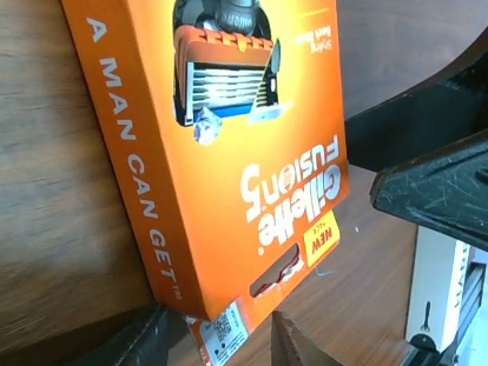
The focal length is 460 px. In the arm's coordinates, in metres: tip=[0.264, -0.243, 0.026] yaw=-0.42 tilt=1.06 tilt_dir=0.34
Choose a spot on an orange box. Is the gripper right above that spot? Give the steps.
Orange box: at (213, 67)
Where the gripper would land: (205, 317)
Gap right in the image ≈ -0.011 m
Gap up in the image ≈ 0.075 m
Image right, in the arm's axes = (cos(yaw), sin(yaw)) = (cos(-0.42), sin(-0.42)) = (0.913, -0.408)
Image up, in the arm's axes = (-sin(yaw), cos(yaw)) = (0.408, 0.913)
Move = gap right × image right + gap up × image up = -0.011 × (0.913, -0.408) + 0.075 × (0.408, 0.913) = (0.021, 0.073) m
New position = tip + move = (0.264, -0.243) + (0.021, 0.073) = (0.285, -0.170) m
Distance to move = √(0.021² + 0.073²) = 0.076 m
Lined up (within 0.02 m)? 0.076 ≥ 0.02, so no
